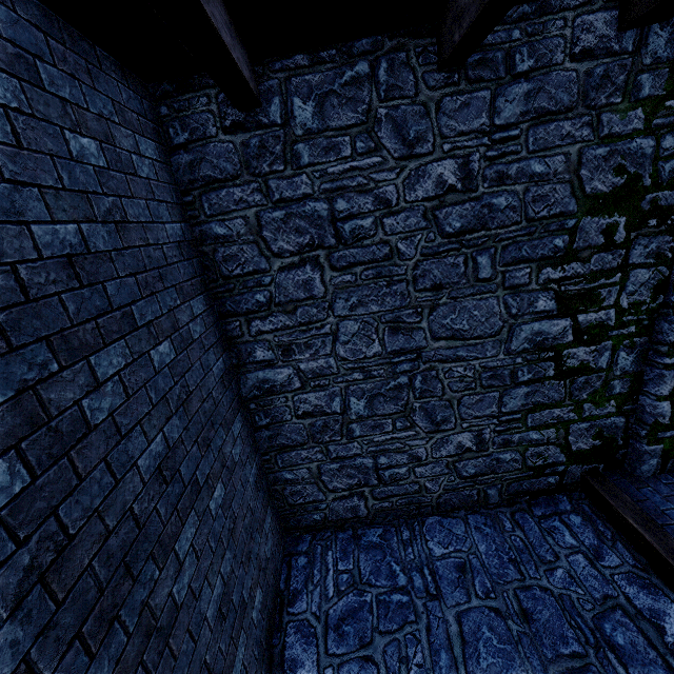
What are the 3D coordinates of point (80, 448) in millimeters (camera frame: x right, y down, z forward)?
(-1368, 593, 1798)

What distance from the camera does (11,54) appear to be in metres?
1.81

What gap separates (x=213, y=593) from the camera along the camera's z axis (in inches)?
112

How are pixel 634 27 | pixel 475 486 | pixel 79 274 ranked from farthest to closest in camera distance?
1. pixel 475 486
2. pixel 634 27
3. pixel 79 274

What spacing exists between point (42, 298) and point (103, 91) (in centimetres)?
190

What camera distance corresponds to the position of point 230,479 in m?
3.57

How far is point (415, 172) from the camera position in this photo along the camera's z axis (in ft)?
11.8

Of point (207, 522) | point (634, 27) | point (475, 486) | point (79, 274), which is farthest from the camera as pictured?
point (475, 486)

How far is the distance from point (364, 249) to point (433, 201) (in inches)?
35.3

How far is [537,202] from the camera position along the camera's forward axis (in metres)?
3.73

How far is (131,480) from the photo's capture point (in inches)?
83.7

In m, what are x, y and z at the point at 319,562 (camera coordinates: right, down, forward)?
(-0.24, 3.17, 4.73)

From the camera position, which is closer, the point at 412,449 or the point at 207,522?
the point at 207,522

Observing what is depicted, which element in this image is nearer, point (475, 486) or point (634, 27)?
point (634, 27)

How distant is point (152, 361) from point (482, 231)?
358cm

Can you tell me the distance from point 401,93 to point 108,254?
3091 millimetres

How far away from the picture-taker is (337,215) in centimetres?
373

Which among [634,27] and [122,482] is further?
[634,27]

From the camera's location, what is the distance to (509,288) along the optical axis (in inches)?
159

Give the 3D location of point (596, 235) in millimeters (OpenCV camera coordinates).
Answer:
(2970, -1163, 3855)

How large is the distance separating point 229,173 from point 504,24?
120 inches

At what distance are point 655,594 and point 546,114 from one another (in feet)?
17.3

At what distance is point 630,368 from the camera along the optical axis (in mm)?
4402
